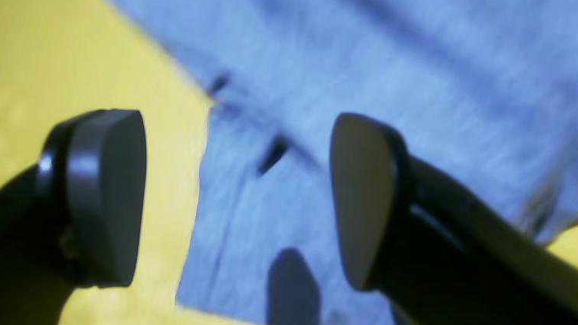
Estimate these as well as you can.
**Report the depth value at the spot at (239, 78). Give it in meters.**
Around 0.270m.

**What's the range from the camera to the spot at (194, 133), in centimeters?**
It's about 26.7cm away.

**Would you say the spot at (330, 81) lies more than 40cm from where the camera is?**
Nope.

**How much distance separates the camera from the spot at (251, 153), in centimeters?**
Its depth is about 25.3cm.

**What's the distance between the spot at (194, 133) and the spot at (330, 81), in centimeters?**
Close to 9.1cm.

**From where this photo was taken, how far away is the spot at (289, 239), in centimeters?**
Around 23.4cm.

